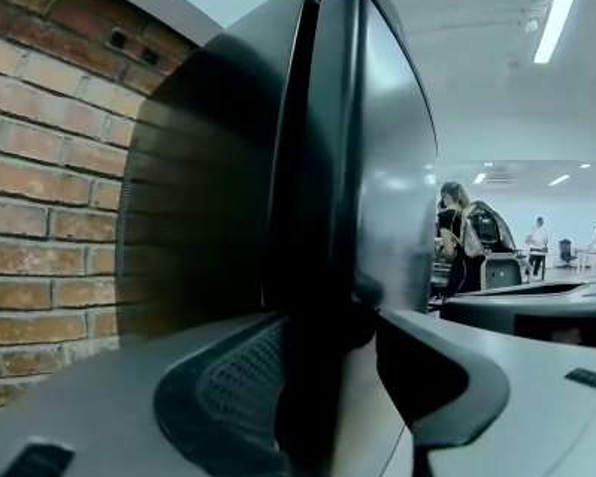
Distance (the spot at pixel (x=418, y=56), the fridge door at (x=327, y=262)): 2904 mm.
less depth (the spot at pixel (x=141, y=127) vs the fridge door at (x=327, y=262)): The fridge door at (x=327, y=262).
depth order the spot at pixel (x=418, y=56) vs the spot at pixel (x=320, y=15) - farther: The spot at pixel (x=418, y=56).
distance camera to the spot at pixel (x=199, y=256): 132 mm.
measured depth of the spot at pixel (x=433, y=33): 1223 mm.
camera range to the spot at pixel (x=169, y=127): 160 mm.
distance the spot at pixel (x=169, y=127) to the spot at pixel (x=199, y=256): 112 mm.
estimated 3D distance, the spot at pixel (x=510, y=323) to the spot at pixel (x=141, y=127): 364 mm.
